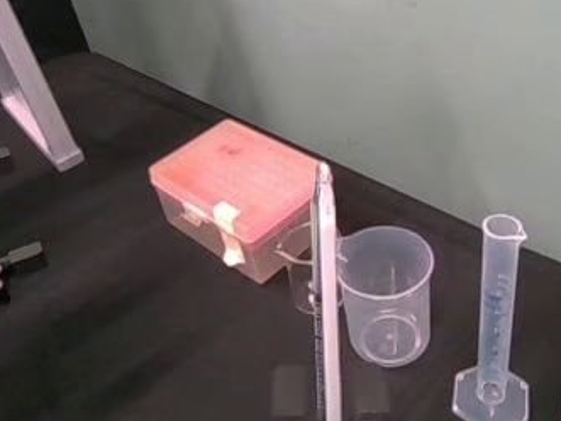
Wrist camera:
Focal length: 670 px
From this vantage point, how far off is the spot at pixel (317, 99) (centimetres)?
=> 100.9
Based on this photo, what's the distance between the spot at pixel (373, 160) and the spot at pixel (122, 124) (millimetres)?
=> 437
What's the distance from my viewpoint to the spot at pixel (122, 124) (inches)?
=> 26.5
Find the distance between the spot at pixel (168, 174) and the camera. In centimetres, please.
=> 50.5
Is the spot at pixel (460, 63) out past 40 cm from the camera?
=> yes
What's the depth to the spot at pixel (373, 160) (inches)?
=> 39.0
